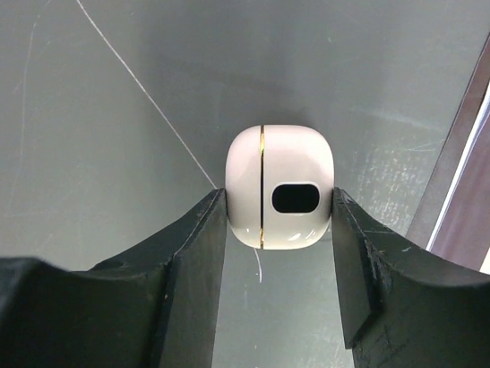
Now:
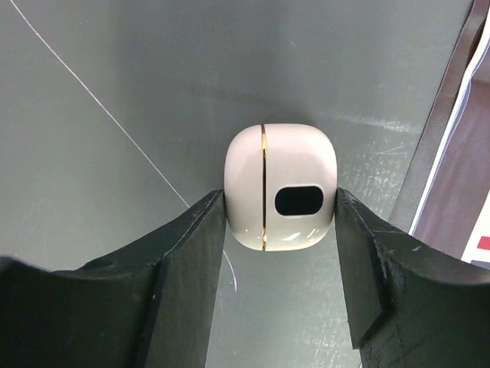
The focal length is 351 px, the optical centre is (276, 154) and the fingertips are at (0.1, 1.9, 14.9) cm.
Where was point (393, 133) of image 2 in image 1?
[421, 130]
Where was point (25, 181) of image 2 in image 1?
[67, 163]
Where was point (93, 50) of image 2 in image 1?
[141, 39]
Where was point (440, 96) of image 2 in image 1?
[468, 96]
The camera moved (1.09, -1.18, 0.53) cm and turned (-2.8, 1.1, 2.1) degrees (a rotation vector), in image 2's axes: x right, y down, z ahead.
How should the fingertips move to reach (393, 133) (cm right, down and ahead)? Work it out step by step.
Same point in image 1: (421, 130)
Lens distortion: small
With the camera's turn undone = (421, 130) rotated by (2.8, -1.1, -2.1) degrees = (413, 108)
Parallax in y = 108 − 133 = -25 px
Pixels from centre = 108 − 154 = -46 px
Depth = (focal length × move down − pixels from centre × move ahead) / parallax = (351 × (-1.18) − (-46) × 0.53) / (-25) = (-414.18 − (-24.38)) / (-25) = -389.8 / (-25) = 15.6 cm
Right of the camera = (x − centre x) × depth / focal length = (393 − 276) × 15.6 / 351 = 5.2 cm
Down from the camera = (y − centre y) × depth / focal length = (133 − 154) × 15.6 / 351 = -0.9 cm
Offset = (right, down, depth) − fingertips = (5.2, -0.9, 15.6) − (0.1, 1.9, 14.9) = (5.1, -2.8, 0.7) cm
Between the fingers? no
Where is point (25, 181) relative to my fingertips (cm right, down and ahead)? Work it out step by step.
Same point in image 1: (67, 163)
Lens distortion: small
With the camera's turn undone = (67, 163) rotated by (2.8, -1.1, -2.1) degrees = (58, 154)
Parallax in x = 58 − 25 = 33 px
Pixels from centre = 58 − 276 = -218 px
Depth = (focal length × move right − pixels from centre × move ahead) / parallax = (351 × 1.09 − (-218) × 0.53) / 33 = (382.59 − (-115.54)) / 33 = 498.13 / 33 = 15.1 cm
Right of the camera ≈ -11.0 cm
Down from the camera ≈ 1.2 cm
Offset = (right, down, depth) − fingertips = (-11.0, 1.2, 15.1) − (0.1, 1.9, 14.9) = (-11.1, -0.7, 0.2) cm
Between the fingers? no
